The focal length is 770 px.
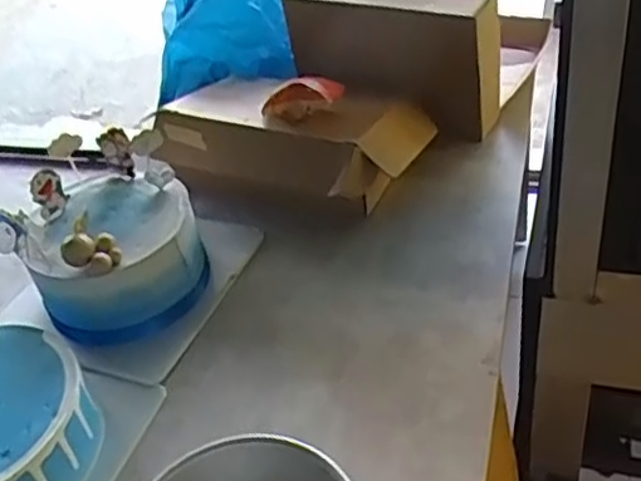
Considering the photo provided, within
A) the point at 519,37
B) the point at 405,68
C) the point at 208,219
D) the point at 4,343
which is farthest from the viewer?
the point at 519,37

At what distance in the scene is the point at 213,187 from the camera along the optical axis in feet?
3.31

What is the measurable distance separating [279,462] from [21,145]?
2326 mm

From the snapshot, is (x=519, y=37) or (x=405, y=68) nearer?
(x=405, y=68)

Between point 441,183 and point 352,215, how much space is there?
0.564ft

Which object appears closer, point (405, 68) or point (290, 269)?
point (290, 269)

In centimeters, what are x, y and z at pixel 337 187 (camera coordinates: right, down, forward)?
(2.1, -6.5, 94.0)

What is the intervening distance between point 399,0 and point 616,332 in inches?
20.68

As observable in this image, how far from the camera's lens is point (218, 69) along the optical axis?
1.20 metres

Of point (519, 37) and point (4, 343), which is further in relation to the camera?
point (519, 37)

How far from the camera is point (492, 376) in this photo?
2.562 ft

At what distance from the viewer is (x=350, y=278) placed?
0.92 metres

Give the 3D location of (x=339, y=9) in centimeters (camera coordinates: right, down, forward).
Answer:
(2.8, -33.3, 109.8)

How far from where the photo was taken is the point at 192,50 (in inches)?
46.64

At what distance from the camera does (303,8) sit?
3.752 feet

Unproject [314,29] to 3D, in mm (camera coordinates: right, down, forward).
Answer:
(-9, -325, 1174)

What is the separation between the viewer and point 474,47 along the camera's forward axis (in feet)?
3.44

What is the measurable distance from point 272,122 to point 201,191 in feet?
0.44

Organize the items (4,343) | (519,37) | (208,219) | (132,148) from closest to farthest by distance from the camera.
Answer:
(4,343) → (132,148) → (208,219) → (519,37)

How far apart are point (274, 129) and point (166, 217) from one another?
190 millimetres

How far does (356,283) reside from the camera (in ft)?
3.02

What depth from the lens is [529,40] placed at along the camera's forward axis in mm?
1310

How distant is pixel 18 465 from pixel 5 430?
0.155ft
